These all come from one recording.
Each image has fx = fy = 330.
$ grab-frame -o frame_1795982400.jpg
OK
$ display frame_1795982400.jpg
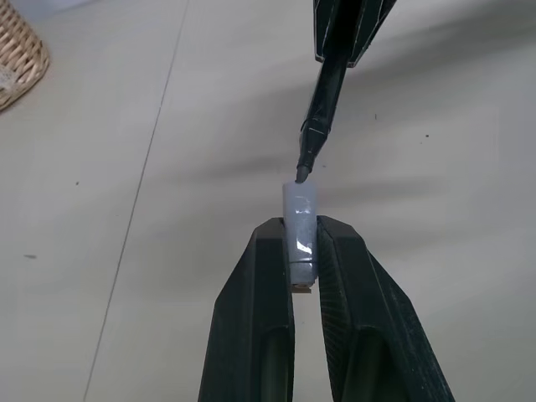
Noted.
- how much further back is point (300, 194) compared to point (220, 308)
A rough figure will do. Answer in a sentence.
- Along the viewing axis, point (300, 194) lies beyond point (220, 308) by 31mm.
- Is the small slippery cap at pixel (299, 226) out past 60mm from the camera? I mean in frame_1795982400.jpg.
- Yes
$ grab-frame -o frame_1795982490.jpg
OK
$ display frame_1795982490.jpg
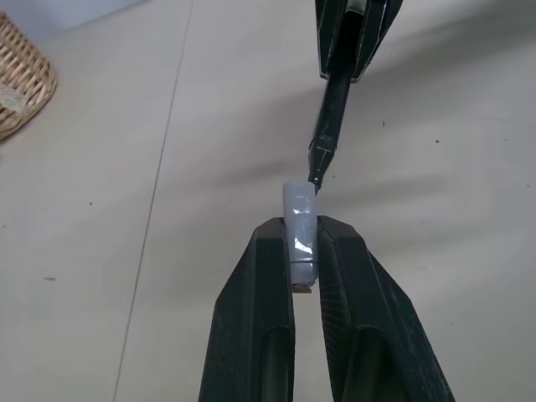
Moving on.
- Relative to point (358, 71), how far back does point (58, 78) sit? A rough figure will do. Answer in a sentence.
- From the camera, point (58, 78) is more distant than point (358, 71) by 401mm.
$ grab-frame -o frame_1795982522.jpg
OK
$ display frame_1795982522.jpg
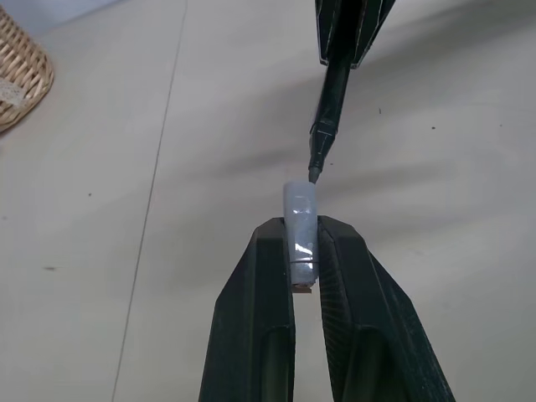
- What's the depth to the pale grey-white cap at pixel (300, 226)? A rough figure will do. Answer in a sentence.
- The distance from the camera to the pale grey-white cap at pixel (300, 226) comes out to 92mm.
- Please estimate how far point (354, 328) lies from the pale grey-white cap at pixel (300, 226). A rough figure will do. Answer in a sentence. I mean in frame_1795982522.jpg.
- A straight line from point (354, 328) to the pale grey-white cap at pixel (300, 226) would be 37mm long.
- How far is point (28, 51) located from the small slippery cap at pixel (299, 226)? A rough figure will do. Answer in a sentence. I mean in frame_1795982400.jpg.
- Measured point to point, point (28, 51) and the small slippery cap at pixel (299, 226) are 535mm apart.
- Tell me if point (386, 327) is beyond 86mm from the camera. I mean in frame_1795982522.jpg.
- No
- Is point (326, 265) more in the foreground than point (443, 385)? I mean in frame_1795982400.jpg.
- No
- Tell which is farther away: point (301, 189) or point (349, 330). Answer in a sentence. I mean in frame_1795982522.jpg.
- Depth comparison of point (301, 189) and point (349, 330): the farther is point (301, 189).
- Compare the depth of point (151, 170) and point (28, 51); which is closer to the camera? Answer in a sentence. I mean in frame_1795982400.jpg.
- From the camera's viewpoint, the closer of point (151, 170) and point (28, 51) is point (151, 170).
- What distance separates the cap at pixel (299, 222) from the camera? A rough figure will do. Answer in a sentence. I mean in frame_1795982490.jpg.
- In camera coordinates, the cap at pixel (299, 222) has a depth of 93mm.
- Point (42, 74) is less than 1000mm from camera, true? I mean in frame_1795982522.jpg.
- Yes
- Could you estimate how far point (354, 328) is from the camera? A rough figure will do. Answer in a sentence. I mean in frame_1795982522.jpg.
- From the lens, point (354, 328) is about 60mm away.
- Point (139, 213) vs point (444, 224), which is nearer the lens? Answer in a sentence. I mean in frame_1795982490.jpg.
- Of point (139, 213) and point (444, 224), the camera is closer to point (444, 224).
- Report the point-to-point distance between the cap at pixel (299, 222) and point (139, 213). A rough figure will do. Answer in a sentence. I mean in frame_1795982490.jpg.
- The real-world distance between the cap at pixel (299, 222) and point (139, 213) is approximately 234mm.
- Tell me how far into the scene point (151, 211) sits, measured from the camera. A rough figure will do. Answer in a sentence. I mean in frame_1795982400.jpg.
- The distance between the lens and point (151, 211) is 270mm.
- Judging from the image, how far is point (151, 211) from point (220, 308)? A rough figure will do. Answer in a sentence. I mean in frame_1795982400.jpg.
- The real-world distance between point (151, 211) and point (220, 308) is approximately 222mm.
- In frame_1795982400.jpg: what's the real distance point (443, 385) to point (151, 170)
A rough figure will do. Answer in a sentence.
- The distance from point (443, 385) to point (151, 170) is 283mm.
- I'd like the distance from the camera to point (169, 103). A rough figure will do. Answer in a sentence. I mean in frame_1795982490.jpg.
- The depth of point (169, 103) is 369mm.
